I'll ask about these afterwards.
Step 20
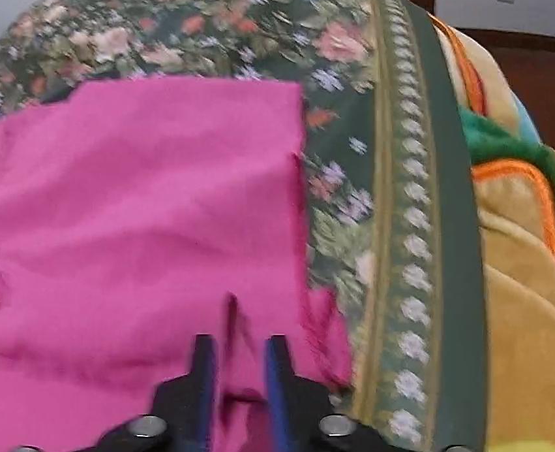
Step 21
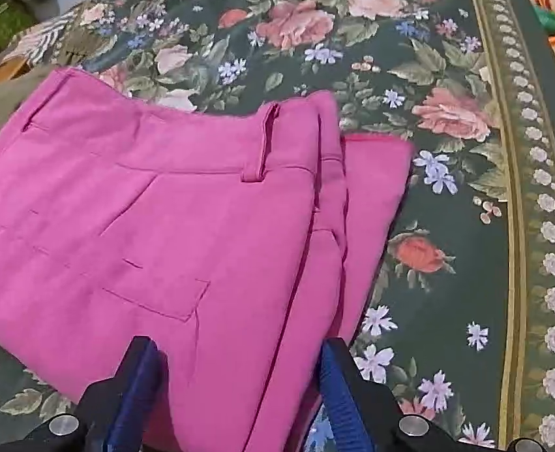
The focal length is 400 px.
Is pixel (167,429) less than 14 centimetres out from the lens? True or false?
true

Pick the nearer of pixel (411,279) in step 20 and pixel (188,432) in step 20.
pixel (188,432) in step 20

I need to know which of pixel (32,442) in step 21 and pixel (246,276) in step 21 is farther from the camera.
pixel (246,276) in step 21

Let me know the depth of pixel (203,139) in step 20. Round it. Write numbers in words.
twenty-five centimetres

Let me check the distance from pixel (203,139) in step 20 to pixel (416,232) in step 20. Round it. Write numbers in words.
fourteen centimetres

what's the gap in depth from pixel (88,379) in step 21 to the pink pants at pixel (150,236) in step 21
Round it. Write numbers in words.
four centimetres

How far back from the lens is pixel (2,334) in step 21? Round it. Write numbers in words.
thirteen centimetres

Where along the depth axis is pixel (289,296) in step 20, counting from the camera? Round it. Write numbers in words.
eighteen centimetres

